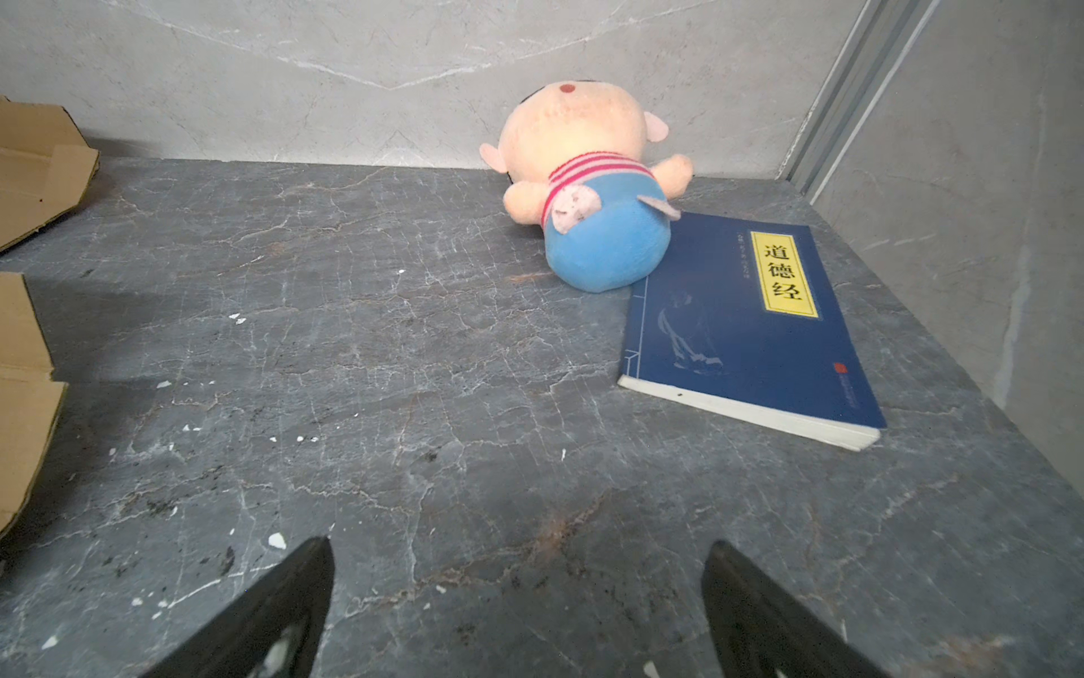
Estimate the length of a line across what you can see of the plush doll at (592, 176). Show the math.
Actual size ≈ 14.8 cm
Endpoints: (529, 96), (659, 260)
Apparent size = √((659 - 529)² + (260 - 96)²) = 209 px
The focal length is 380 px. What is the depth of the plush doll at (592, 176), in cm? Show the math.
Distance = focal length · actual size / apparent size = 380 · 14.8 / 209 = 26.9 cm
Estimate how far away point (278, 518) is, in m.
0.171
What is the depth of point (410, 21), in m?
0.340
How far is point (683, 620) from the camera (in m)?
0.151
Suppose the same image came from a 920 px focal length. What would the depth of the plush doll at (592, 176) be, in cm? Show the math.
Distance = focal length · actual size / apparent size = 920 · 14.8 / 209 = 65.1 cm
